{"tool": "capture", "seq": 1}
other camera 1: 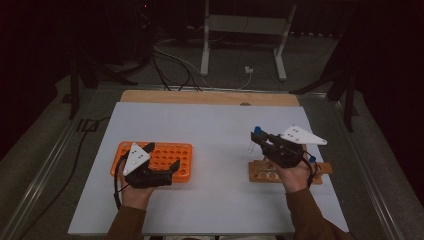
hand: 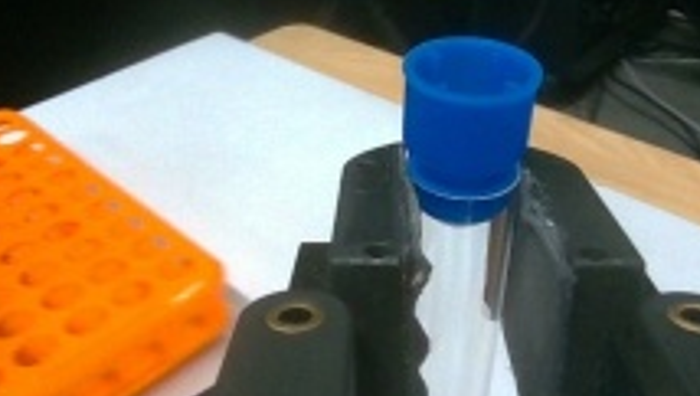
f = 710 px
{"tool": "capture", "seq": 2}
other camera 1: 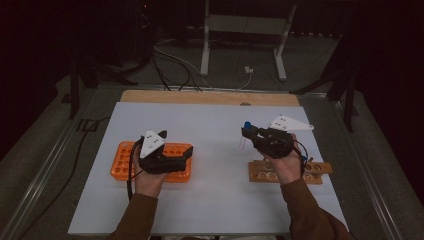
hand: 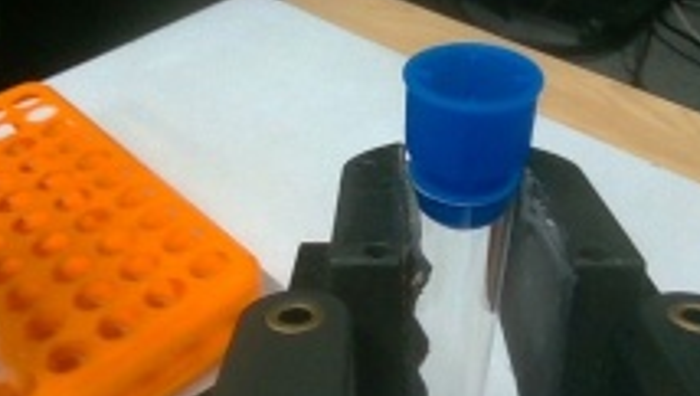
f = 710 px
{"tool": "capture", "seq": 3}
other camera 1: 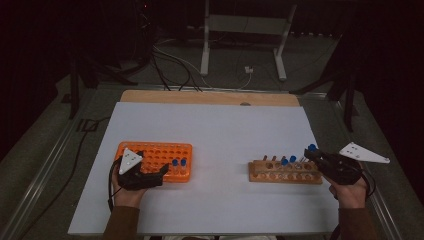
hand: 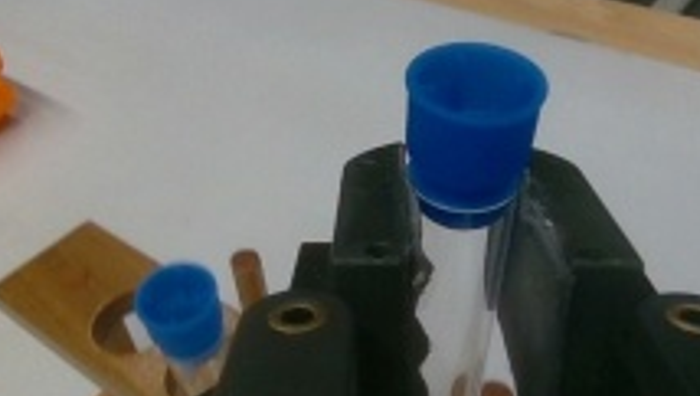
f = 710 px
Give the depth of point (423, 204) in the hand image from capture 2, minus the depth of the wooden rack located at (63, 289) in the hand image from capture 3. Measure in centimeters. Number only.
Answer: -12.7
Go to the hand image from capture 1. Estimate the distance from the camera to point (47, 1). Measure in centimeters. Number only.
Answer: 113.4
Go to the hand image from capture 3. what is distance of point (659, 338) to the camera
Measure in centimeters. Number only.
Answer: 6.5
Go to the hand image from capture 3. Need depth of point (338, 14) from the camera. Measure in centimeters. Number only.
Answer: 48.5
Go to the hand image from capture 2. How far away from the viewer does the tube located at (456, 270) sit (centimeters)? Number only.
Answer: 8.1
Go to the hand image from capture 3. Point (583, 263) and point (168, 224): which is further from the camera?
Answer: point (168, 224)
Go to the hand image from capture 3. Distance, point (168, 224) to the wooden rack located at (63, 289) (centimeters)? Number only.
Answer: 14.3
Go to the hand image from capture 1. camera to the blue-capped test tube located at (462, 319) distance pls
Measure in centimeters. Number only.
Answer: 8.9
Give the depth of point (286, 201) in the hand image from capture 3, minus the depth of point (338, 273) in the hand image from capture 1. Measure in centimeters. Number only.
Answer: 27.4
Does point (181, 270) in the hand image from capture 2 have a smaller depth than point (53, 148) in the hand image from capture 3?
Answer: Yes.
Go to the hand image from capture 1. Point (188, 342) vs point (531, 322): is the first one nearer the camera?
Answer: No.
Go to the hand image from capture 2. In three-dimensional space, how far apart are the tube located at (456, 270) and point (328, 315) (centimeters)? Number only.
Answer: 2.1
